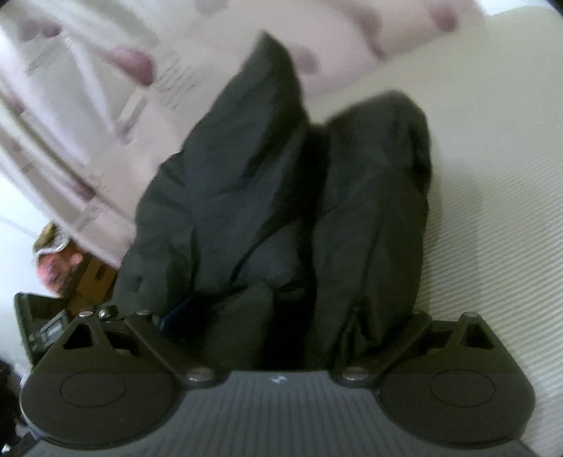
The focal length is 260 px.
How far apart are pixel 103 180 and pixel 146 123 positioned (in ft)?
0.83

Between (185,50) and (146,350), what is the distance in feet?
1.85

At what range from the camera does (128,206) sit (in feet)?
2.55

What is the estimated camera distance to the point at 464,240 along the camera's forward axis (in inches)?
4.65

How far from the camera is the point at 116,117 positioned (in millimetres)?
591

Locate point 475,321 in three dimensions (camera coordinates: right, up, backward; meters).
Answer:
(0.069, -0.030, -0.070)

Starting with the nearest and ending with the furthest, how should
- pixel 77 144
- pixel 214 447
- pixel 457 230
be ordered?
1. pixel 214 447
2. pixel 457 230
3. pixel 77 144

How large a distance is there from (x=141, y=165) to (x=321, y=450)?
847mm

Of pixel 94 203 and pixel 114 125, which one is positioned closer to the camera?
pixel 114 125

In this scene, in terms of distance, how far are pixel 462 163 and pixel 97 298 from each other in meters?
1.32

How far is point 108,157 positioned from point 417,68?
32.61 inches

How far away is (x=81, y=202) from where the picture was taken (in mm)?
936

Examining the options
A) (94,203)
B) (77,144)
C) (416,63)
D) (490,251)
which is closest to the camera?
(490,251)

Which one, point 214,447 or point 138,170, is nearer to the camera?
point 214,447

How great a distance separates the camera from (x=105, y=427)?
0.105 ft

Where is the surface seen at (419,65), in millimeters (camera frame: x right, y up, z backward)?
(210, 260, -291)

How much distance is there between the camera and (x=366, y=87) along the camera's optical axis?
1.234 feet

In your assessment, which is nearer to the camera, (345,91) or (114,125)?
(345,91)

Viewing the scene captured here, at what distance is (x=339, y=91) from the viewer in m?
0.46

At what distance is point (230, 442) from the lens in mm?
37

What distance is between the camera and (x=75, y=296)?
88.2 cm

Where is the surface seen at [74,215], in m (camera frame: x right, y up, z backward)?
(-0.963, 0.103, -0.942)

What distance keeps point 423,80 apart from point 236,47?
36.2 centimetres
